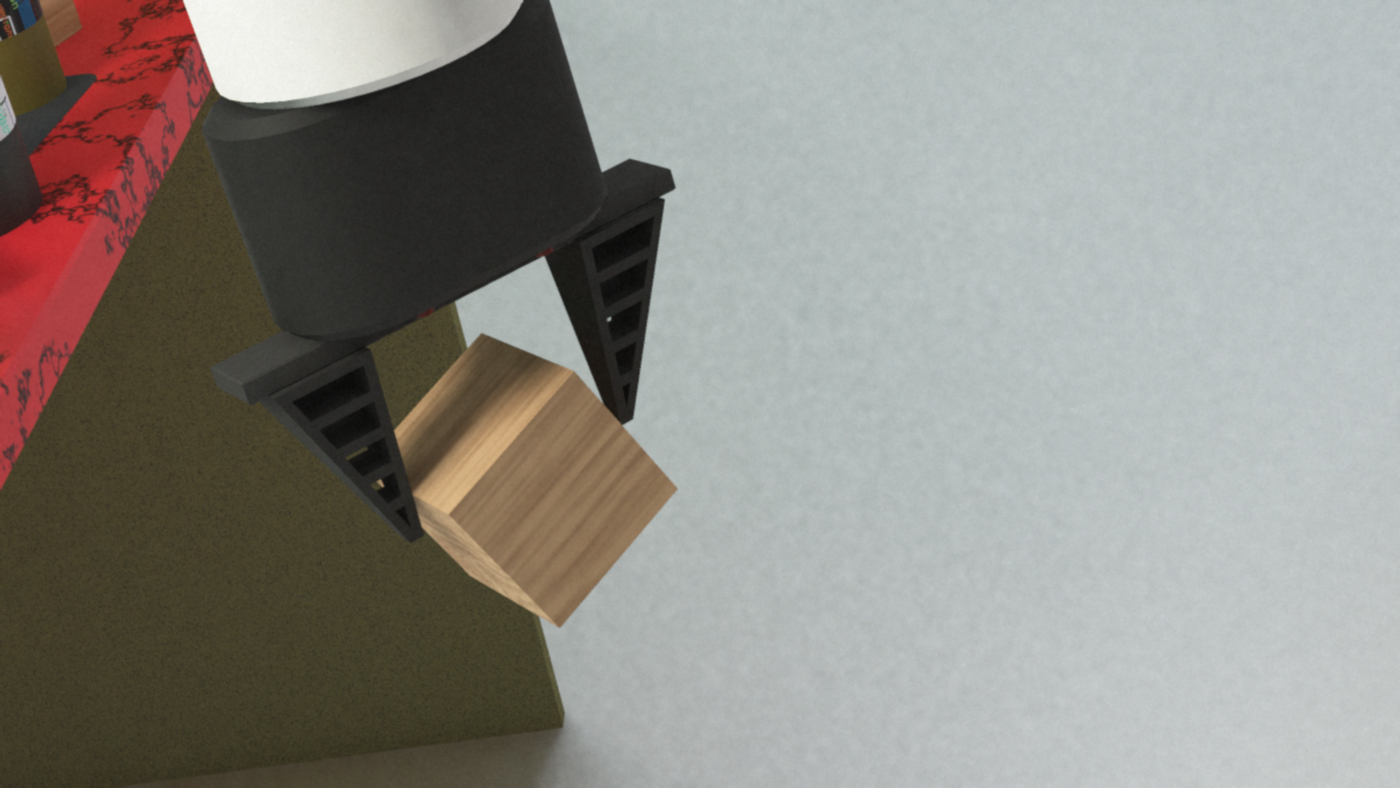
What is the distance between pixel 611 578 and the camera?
212.1 centimetres

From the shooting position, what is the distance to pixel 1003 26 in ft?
10.053

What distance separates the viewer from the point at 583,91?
10.296 feet

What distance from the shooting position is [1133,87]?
282.6cm

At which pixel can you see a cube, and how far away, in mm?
(527, 477), 571 mm

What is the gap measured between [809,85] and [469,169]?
2.503 metres

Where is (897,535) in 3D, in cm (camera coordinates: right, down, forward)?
(17.5, 12.6, 209.6)

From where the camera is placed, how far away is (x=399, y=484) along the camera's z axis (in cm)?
57.2

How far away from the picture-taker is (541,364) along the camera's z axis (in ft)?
1.908

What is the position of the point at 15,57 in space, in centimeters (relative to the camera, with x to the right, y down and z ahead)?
(-34.8, -17.1, 120.0)

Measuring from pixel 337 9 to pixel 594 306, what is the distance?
0.375 ft

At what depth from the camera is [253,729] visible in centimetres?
195.2

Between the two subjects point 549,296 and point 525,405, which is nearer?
point 525,405

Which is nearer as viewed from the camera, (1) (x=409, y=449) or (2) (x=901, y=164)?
(1) (x=409, y=449)

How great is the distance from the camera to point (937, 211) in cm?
263.6

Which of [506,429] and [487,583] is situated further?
[487,583]

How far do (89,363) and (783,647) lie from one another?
0.615m

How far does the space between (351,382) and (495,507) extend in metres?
0.046
